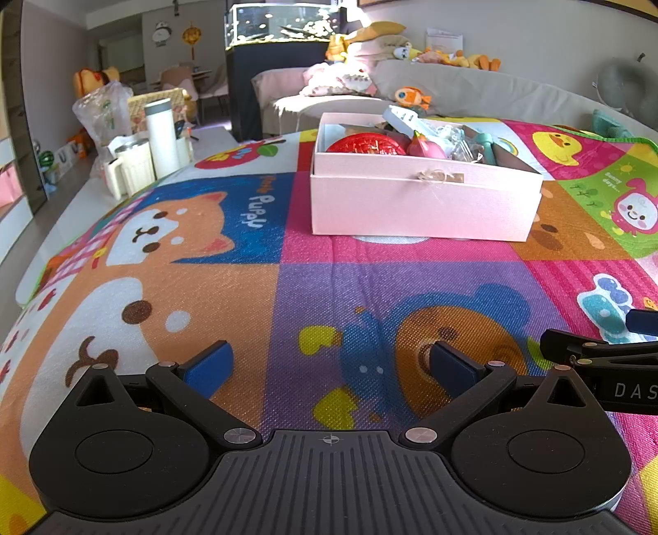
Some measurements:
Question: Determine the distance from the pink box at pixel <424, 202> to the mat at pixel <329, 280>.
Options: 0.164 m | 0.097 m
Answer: 0.097 m

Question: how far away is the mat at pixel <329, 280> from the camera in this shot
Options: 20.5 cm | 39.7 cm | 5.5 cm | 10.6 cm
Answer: 20.5 cm

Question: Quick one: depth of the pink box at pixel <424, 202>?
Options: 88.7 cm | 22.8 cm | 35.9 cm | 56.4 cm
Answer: 22.8 cm

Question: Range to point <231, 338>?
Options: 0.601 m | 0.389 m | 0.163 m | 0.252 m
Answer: 0.163 m

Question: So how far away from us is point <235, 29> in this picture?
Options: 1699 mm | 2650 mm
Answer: 1699 mm

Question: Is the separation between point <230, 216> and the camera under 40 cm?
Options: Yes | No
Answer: Yes

